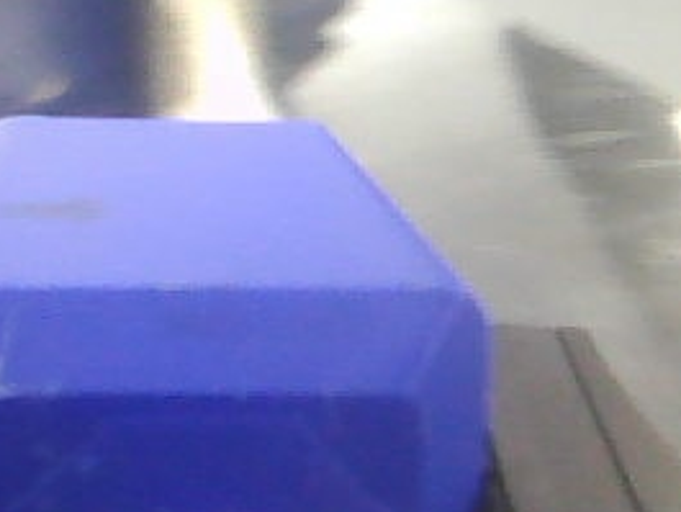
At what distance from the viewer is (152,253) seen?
96mm

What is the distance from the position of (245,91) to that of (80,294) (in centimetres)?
52.0

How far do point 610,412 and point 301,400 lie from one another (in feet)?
0.10

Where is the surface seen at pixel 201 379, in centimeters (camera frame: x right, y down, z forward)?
(-0.9, 0.8, 8.3)

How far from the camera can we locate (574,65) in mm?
620

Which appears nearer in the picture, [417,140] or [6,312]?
[6,312]

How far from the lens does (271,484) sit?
87 mm

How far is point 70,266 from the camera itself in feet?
0.30

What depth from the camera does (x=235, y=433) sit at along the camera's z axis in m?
0.09

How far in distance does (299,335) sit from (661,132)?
51.1 centimetres

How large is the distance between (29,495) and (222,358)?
0.61 inches

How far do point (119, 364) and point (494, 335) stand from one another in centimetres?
4.0

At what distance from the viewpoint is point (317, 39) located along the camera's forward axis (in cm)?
64.4

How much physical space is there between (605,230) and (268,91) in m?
0.17

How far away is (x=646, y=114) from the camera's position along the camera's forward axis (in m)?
0.59

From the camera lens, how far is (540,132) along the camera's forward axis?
57.3cm

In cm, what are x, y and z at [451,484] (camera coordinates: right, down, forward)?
(0.7, 1.6, 9.3)

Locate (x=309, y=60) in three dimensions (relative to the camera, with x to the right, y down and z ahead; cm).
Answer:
(-1.5, -9.6, 62.6)

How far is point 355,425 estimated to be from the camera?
0.282 ft
